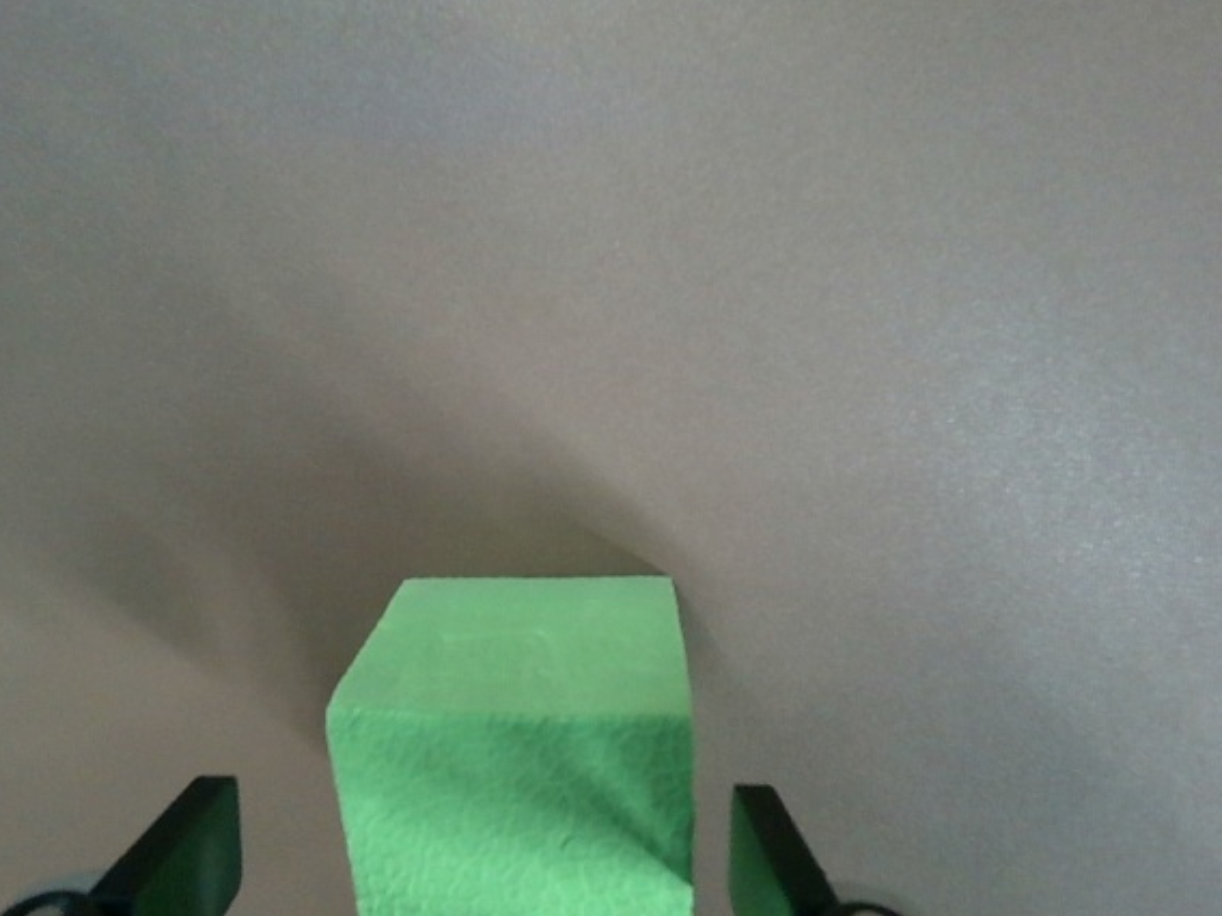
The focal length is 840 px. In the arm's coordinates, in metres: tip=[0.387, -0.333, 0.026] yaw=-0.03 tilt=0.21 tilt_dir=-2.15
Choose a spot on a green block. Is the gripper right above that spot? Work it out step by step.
Green block: at (511, 712)
Where the gripper would land: (486, 827)
Gap right in the picture ~ 0.009 m
Gap up in the picture ~ 0.039 m
Picture right, in the arm's axes = (cos(yaw), sin(yaw)) = (cos(-0.03), sin(-0.03)) = (1.000, -0.030)
Picture up, in the arm's axes = (-sin(yaw), cos(yaw)) = (0.030, 1.000)
Move = gap right * picture right + gap up * picture up = 0.009 * (1.000, -0.030) + 0.039 * (0.030, 1.000) = (0.010, 0.039) m
Target = tip + move = (0.387, -0.333) + (0.010, 0.039) = (0.397, -0.294) m
Length of the move = sqrt(0.010**2 + 0.039**2) = 0.040 m
Lined up (within 0.02 m)? 0.040 >= 0.02, so no
